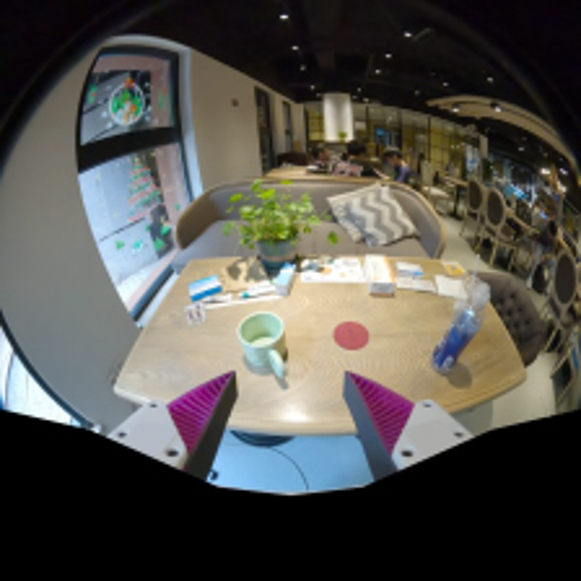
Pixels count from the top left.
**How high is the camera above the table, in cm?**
44.1

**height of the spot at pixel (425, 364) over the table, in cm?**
0.0

